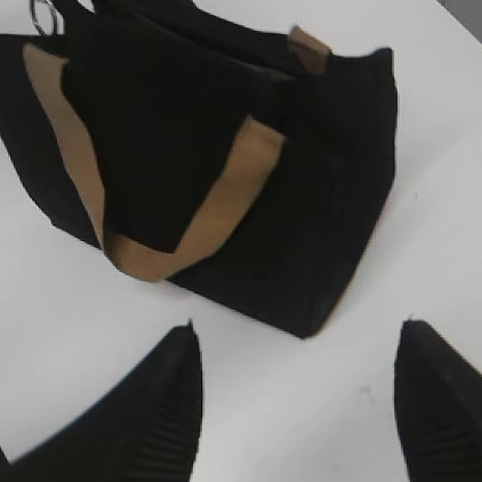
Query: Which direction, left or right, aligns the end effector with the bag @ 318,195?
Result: Right
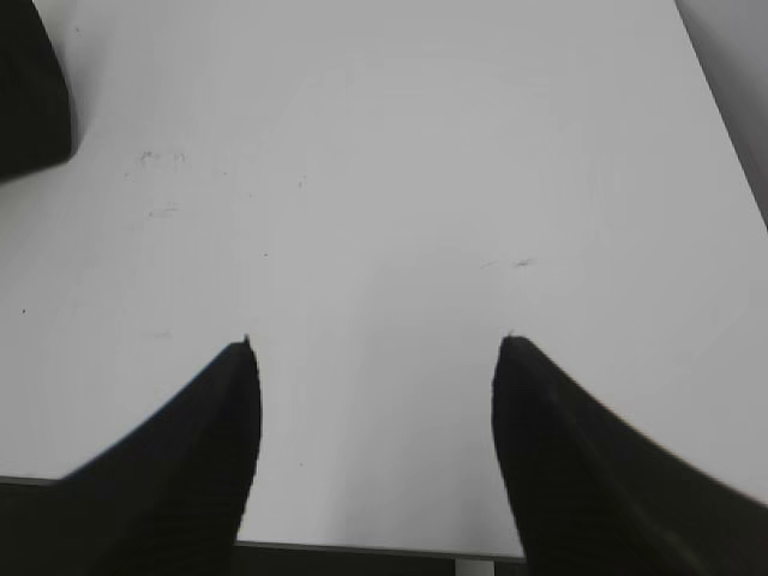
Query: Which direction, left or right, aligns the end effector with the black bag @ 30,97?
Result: Left
